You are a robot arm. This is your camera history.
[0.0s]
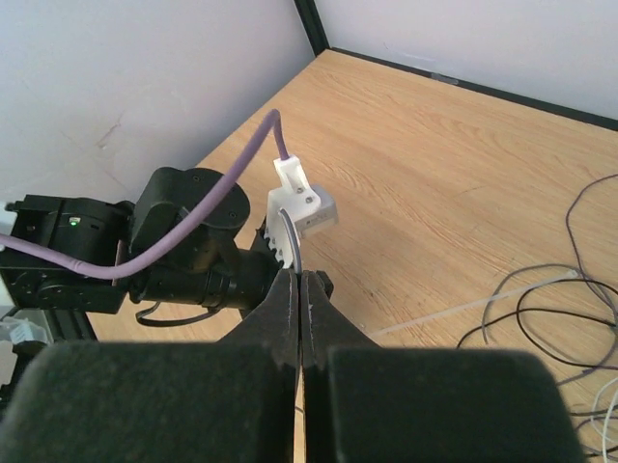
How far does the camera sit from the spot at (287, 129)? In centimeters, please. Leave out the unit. 71.7
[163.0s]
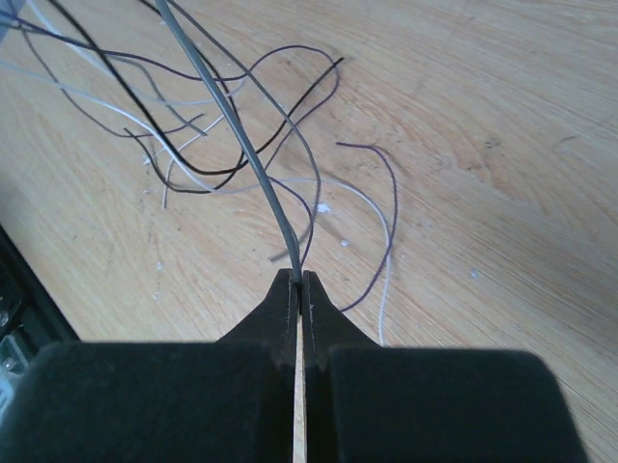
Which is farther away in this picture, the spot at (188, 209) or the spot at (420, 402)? spot at (188, 209)
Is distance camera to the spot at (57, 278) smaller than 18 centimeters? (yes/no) no
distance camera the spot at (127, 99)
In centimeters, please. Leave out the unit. 41.5
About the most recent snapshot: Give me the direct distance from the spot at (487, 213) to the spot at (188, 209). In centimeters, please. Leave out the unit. 25.3
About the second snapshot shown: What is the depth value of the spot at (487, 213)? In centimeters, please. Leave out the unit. 25.4
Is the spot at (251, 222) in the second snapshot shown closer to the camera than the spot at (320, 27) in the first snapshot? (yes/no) yes
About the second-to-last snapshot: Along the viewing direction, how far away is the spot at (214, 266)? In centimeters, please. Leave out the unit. 31.4
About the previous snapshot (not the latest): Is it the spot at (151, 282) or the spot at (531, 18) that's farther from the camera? spot at (531, 18)
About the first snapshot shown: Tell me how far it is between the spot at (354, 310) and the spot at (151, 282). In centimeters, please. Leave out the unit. 26.2
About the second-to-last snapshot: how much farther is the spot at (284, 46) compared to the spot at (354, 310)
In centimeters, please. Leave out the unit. 34.9
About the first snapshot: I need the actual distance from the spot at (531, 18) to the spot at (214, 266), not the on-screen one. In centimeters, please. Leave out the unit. 51.6
